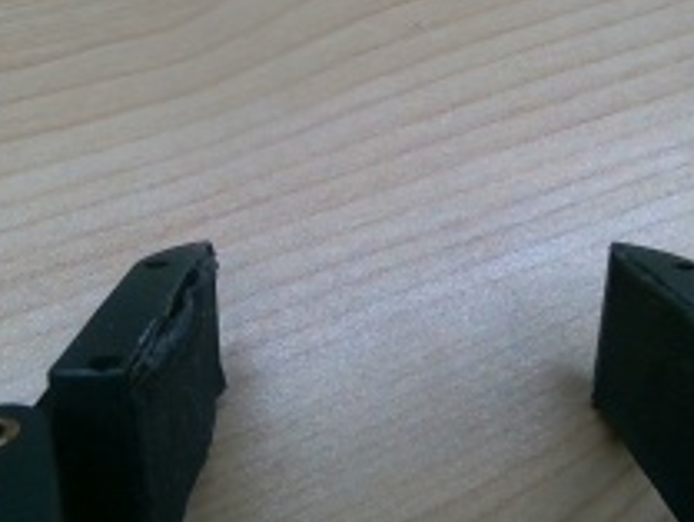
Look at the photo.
What's the z-distance of the spot at pixel (612, 330) from the camera? Roughly is fine. -> It's about 88 mm away.
Checking: how far is the spot at pixel (526, 487) from my camera right now? Roughly is fine. -> Looks like 102 mm.
Say the depth of the spot at pixel (310, 497). Roughly is fine. -> It's roughly 101 mm from the lens.
